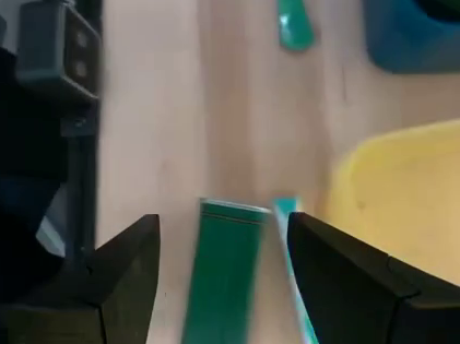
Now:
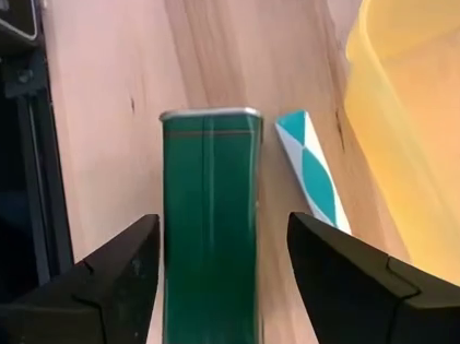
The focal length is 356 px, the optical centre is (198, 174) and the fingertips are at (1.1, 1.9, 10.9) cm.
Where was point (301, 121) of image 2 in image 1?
[293, 205]
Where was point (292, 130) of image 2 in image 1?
[284, 208]
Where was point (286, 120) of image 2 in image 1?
[281, 200]
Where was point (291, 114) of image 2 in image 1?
[285, 196]
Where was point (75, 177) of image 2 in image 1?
[109, 215]
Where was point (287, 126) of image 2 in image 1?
[281, 204]
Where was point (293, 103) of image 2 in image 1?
[289, 187]
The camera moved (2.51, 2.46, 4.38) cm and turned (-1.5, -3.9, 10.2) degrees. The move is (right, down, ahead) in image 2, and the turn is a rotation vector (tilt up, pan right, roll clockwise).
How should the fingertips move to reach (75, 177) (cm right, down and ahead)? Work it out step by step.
In image 1: (109, 215)
Lens distortion: small
Corrected for the turn = (109, 215) rotated by (1.5, 3.9, -10.2) degrees = (142, 218)
Disparity in x = 142 − 75 = 67 px
Pixels from centre = 142 − 198 = -56 px
Depth = (focal length × move right − pixels from centre × move ahead) ÷ disparity = (356 × 2.51 − (-56) × 4.38) ÷ 67 = (893.56 − (-245.28)) ÷ 67 = 1138.84 ÷ 67 = 17.0 cm
Right of the camera = (x − centre x) × depth ÷ focal length = (75 − 198) × 17.0 ÷ 356 = -5.9 cm
Down from the camera = (y − centre y) × depth ÷ focal length = (177 − 174) × 17.0 ÷ 356 = 0.1 cm
Offset = (right, down, depth) − fingertips = (-5.9, 0.1, 17.0) − (1.1, 1.9, 10.9) = (-7.0, -1.8, 6.1) cm
Would the fingertips close on that exact spot? no
